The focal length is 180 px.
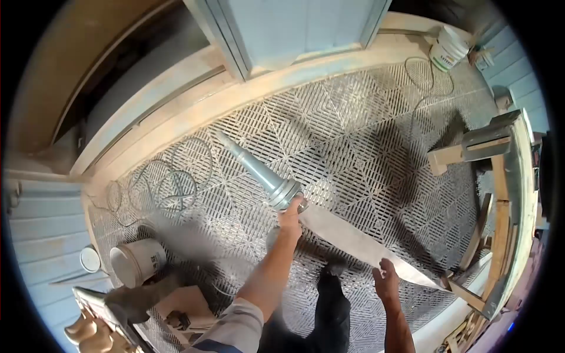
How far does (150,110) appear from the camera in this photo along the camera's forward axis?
972 mm

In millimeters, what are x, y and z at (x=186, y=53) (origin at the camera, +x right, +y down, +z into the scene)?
(-471, -629, 671)

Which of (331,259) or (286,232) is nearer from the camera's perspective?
(286,232)

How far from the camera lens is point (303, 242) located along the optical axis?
100.3 centimetres

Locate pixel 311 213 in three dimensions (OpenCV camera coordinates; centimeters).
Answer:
(9.7, 11.0, 52.8)

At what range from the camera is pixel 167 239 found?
106.7cm

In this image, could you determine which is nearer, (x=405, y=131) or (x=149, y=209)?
(x=405, y=131)

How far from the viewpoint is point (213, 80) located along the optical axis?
1.126 meters

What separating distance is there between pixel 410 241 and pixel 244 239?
1.114 meters

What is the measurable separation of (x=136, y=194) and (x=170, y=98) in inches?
30.78

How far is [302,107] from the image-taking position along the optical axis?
1.037m

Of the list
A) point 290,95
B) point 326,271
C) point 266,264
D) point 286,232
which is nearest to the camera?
point 266,264

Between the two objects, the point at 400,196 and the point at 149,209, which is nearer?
the point at 400,196

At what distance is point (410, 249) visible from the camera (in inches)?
36.63

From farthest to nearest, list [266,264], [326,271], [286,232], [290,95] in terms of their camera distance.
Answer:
[290,95] > [326,271] > [286,232] > [266,264]

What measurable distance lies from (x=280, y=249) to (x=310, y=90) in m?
0.984

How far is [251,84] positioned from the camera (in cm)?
104.3

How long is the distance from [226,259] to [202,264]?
0.612 feet

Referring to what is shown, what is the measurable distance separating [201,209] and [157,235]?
1.552ft

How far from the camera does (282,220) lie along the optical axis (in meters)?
0.480

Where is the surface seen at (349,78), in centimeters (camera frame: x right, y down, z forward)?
(47.8, -65.7, 101.6)

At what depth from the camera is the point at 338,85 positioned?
102.3 cm

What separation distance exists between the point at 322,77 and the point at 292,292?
139.6 centimetres
